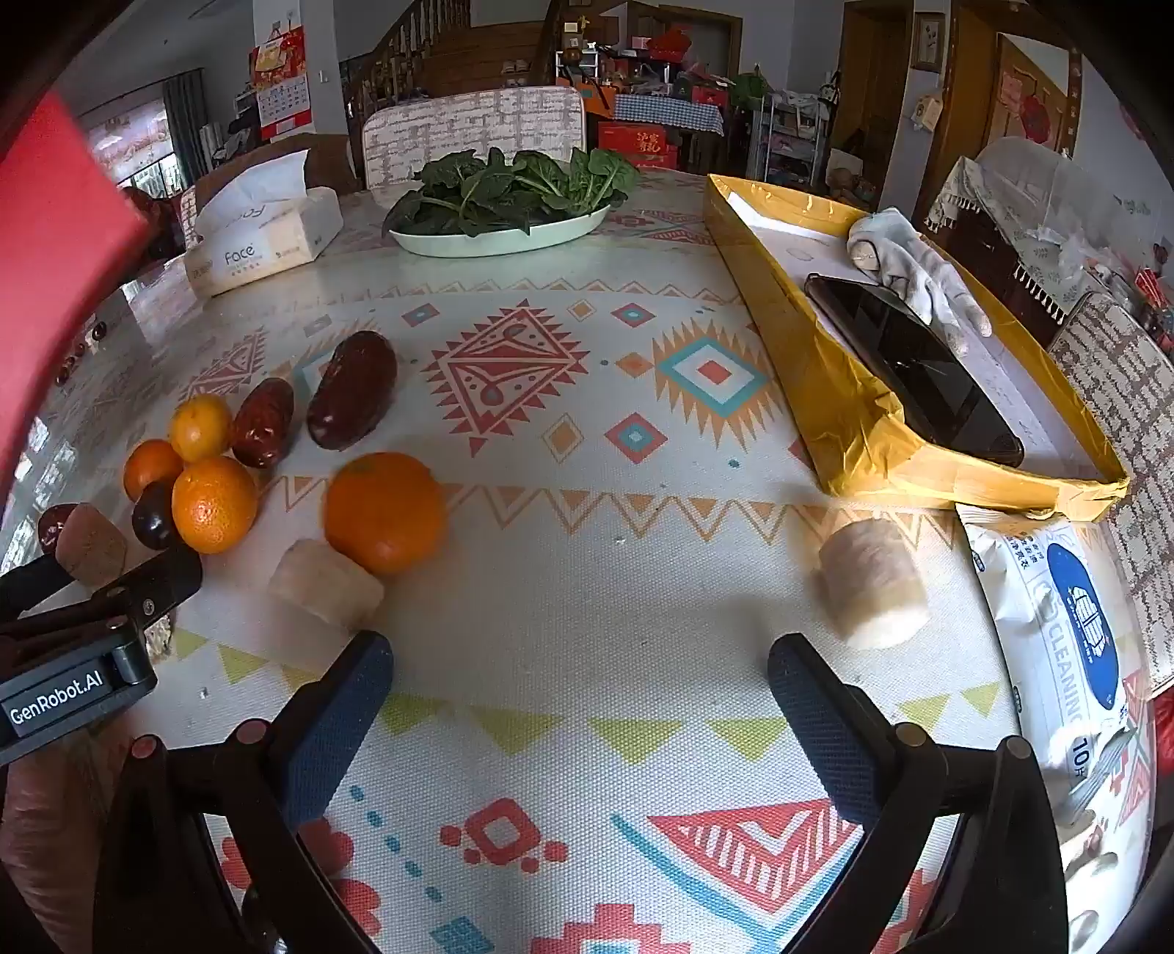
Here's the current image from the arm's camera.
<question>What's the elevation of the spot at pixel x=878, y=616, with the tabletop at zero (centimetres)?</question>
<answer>2.5</answer>
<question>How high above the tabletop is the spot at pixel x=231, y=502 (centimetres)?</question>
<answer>2.0</answer>
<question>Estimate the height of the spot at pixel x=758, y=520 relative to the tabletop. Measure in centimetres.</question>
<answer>0.0</answer>
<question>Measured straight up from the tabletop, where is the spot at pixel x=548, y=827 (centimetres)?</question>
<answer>0.0</answer>
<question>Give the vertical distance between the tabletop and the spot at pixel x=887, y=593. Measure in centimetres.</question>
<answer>2.8</answer>
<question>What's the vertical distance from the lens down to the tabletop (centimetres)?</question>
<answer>11.6</answer>
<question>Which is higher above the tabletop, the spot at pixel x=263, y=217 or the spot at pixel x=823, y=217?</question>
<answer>spot at pixel x=263, y=217</answer>
